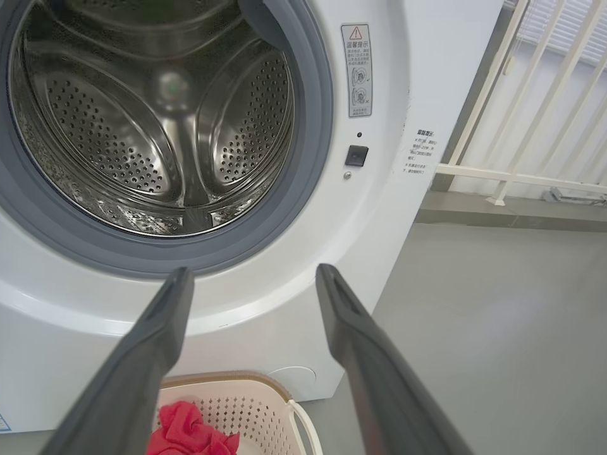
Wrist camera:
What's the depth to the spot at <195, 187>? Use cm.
66.8 cm
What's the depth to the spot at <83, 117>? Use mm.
543 mm
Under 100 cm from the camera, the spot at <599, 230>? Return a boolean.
false
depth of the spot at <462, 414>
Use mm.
629 mm
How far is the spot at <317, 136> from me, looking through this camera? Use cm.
32.0 cm
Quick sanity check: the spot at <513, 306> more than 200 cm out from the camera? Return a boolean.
false
